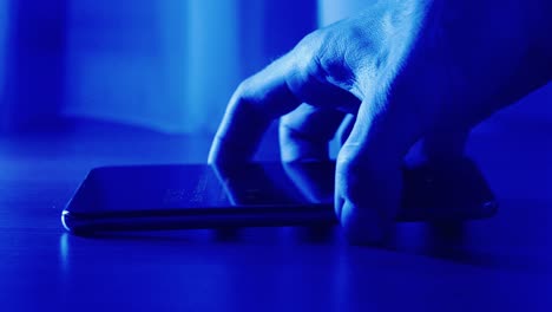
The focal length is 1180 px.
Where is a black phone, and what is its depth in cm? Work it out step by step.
Pixel: (256, 197)
Opposite edges: (65, 208), (490, 190)
Size in pixels = sqrt((490 - 65)^2 + (208 - 190)^2) = 425 px
Physical size: about 15.2 cm
Depth = focal length * physical size / size in pixels = 1180 * 15.2 / 425 = 42.2 cm
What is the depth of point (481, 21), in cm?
39.3
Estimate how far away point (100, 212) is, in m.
0.40
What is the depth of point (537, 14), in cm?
41.0
